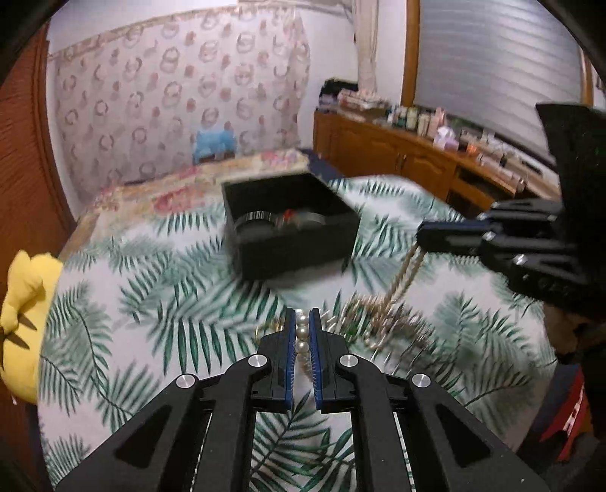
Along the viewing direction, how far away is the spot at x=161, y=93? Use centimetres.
Its depth is about 125.7 centimetres.
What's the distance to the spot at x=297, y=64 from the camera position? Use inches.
It's roughly 61.5 inches from the lens.
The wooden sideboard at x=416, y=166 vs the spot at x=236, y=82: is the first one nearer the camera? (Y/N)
Y
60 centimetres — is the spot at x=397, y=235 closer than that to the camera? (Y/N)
Y
